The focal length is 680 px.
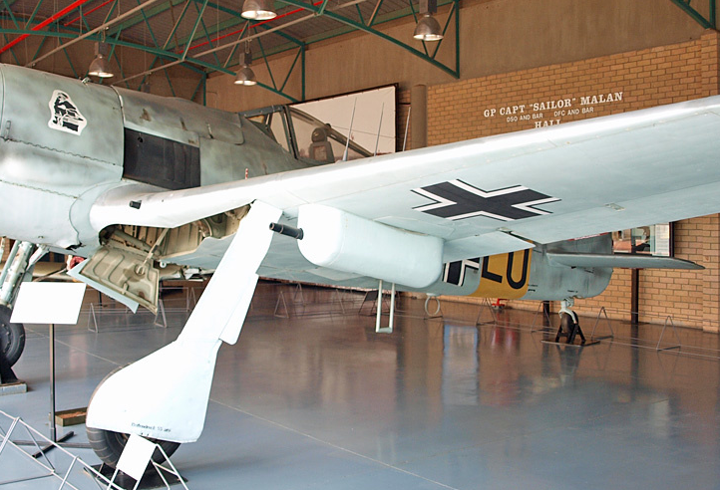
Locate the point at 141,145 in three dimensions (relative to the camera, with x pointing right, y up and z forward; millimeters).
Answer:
(-1866, 846, 5679)

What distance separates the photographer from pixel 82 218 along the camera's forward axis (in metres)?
5.36

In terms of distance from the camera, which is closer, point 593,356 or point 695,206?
point 695,206

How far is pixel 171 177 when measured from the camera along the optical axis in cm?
584

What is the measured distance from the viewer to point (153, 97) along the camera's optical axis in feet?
20.1

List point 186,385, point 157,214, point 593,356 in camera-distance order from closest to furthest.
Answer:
point 186,385 → point 157,214 → point 593,356

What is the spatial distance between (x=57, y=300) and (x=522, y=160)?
3854mm

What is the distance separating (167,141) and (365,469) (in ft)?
10.6

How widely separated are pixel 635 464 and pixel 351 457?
202cm

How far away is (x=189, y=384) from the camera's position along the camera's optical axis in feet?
13.3

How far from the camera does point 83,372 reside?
7.89 metres

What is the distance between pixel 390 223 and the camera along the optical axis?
4.25 meters

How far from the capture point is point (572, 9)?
13.2 meters

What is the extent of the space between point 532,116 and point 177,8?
11.4 meters

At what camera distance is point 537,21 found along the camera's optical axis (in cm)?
1382

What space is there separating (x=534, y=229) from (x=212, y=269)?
334 centimetres

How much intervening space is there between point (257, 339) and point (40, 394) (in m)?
4.03

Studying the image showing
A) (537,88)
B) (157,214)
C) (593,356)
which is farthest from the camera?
(537,88)

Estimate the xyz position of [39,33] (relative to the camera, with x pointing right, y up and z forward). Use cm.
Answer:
(-818, 540, 1684)

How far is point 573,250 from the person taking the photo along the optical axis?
883cm

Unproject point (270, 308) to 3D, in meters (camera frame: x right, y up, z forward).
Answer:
(-1.99, -1.40, 14.97)

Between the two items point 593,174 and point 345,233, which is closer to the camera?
point 593,174

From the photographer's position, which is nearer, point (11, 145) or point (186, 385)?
point (186, 385)
